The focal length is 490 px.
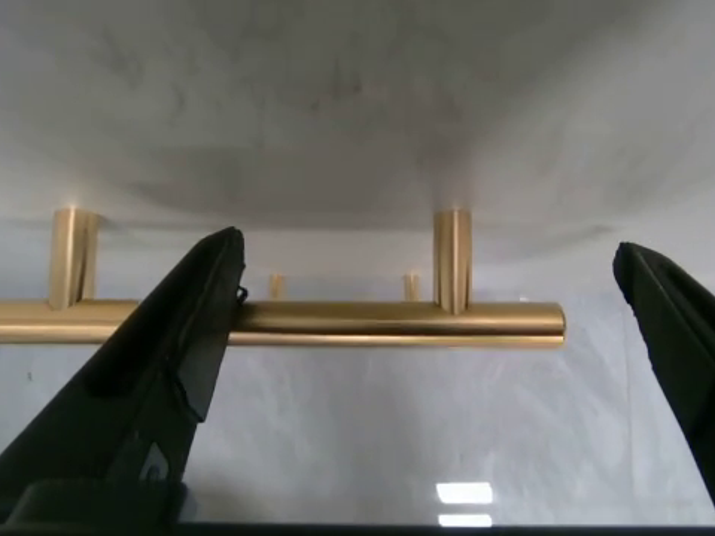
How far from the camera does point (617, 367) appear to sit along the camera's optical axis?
21.31 inches

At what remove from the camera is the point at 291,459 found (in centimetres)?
54.3

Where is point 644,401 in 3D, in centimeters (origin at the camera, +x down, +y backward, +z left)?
(15.5, -53.6, -33.2)

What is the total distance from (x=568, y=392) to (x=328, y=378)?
275mm

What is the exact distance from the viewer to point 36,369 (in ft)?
1.86

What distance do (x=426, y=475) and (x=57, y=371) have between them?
1.398 feet

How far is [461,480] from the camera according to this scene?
21.21 inches

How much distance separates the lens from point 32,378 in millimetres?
566

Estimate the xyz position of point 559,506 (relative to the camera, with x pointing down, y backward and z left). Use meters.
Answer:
(0.271, -0.531, -0.228)

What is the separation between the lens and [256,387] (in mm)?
553

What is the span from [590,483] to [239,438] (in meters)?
0.40

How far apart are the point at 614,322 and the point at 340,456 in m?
0.35

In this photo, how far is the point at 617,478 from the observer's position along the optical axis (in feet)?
1.74

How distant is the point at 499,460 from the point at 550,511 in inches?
3.17

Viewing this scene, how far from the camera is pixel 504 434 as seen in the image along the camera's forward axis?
0.54m

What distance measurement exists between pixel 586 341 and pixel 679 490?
0.20 metres

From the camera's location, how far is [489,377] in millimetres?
547

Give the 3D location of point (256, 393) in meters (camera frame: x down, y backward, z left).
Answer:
(0.140, -0.552, 0.111)
